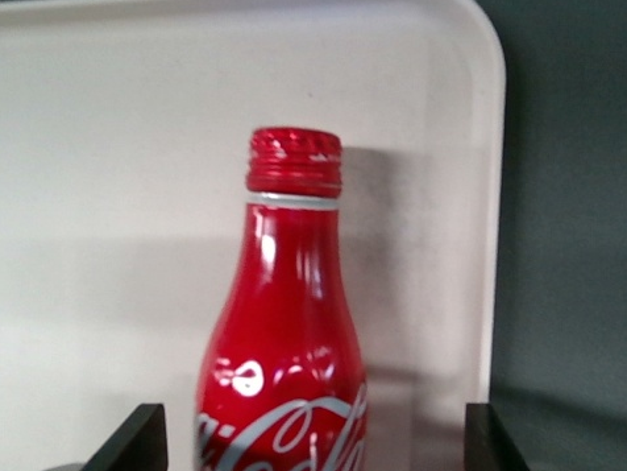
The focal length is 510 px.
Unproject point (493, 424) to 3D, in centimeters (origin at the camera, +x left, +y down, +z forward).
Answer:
(-4.4, 4.6, 12.0)

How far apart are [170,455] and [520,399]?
0.444 feet

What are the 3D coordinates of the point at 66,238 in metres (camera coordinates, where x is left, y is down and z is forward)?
(0.102, 0.001, 0.216)

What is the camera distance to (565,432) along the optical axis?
163 mm

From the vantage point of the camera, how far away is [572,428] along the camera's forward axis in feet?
0.532

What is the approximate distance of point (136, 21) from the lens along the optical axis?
0.669 ft

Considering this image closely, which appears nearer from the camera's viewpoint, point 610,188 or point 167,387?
point 610,188

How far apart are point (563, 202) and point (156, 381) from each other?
165 millimetres

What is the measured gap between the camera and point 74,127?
21.3 cm

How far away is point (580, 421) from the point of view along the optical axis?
0.161 metres

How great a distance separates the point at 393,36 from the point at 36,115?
0.497 ft

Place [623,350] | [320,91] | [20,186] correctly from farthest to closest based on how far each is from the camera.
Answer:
1. [20,186]
2. [320,91]
3. [623,350]

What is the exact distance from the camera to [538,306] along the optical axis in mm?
164

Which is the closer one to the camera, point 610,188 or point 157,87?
point 610,188

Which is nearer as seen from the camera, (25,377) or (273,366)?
(273,366)

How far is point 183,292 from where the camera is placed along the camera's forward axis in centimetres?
20.0

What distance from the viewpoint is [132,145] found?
206 millimetres

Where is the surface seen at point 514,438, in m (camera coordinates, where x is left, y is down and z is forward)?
(-0.068, 0.069, 0.168)

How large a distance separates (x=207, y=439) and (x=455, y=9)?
15.3cm

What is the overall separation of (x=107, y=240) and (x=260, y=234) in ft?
0.310

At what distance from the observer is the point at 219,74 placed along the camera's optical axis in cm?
19.5

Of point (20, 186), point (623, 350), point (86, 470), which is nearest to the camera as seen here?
point (86, 470)
